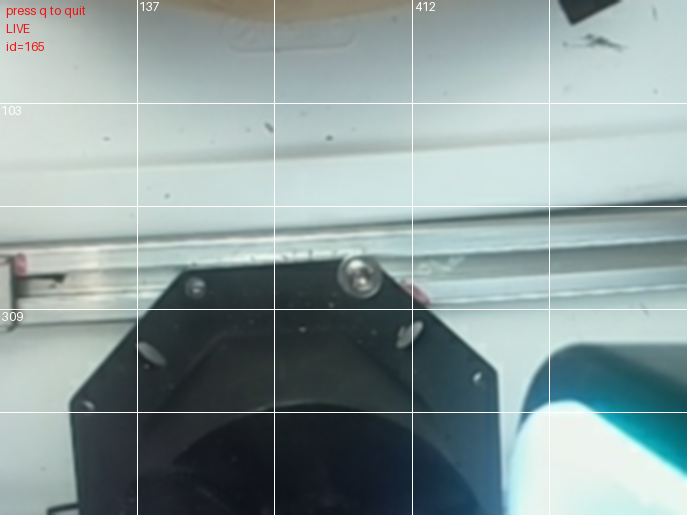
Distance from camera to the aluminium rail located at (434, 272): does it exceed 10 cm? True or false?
true

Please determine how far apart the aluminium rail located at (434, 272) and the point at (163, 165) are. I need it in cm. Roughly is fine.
10 cm

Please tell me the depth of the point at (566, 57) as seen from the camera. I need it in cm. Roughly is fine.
28 cm

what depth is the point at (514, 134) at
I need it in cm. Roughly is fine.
28 cm

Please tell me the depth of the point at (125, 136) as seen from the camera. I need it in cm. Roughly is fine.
26 cm

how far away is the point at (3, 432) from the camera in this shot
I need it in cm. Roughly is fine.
26 cm

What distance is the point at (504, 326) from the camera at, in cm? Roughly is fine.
28 cm

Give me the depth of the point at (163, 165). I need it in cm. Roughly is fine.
26 cm

